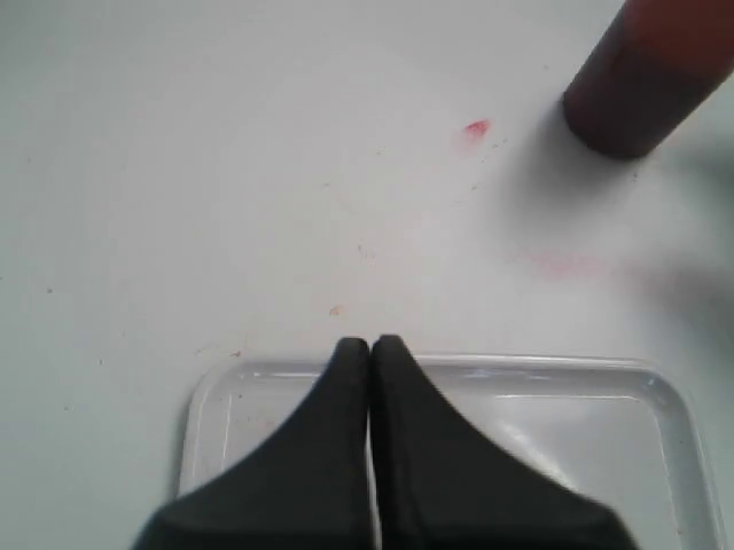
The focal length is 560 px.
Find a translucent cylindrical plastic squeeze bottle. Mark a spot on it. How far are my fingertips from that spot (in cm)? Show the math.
Where the fingertips would meet: pixel (372, 399), depth ≈ 12.0 cm
Translucent cylindrical plastic squeeze bottle: pixel (642, 81), depth ≈ 31.3 cm
Ahead = object depth - fingertip depth = 31.3 - 12.0 = 19.3 cm
Right of the fingertips ≈ 15.1 cm
Down from the fingertips ≈ -12.4 cm
Distance = √(ahead² + right² + down²) = √(19.3² + 15.1² + (-12.4)²) = 27.5 cm
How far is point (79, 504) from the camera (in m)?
0.261
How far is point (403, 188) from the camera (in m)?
0.348
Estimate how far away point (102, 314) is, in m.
0.298
